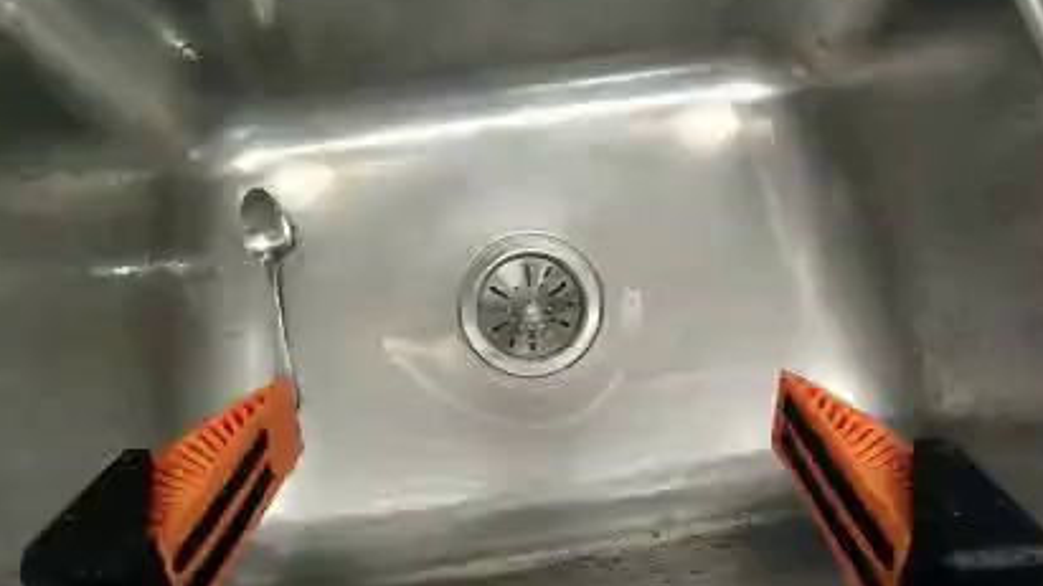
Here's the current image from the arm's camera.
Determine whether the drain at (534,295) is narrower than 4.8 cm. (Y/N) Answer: N.
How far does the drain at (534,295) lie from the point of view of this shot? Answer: 48.6 cm.
